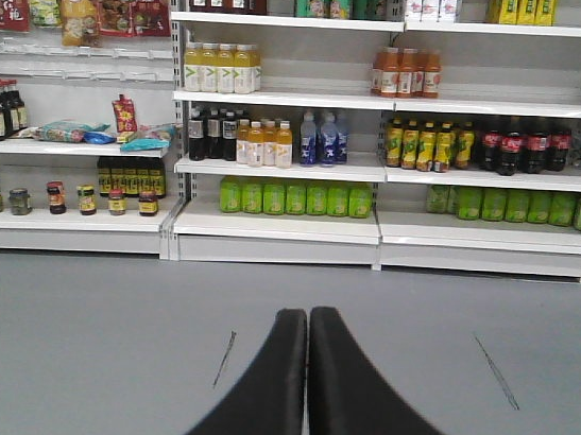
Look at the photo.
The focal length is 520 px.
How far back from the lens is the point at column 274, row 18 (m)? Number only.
1.956
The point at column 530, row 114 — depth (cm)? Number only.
204.6
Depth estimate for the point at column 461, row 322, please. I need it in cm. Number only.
187.2
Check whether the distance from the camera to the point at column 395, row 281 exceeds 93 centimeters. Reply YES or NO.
YES.
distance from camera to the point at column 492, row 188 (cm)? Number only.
230.2
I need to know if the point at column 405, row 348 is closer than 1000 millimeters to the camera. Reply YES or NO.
NO.
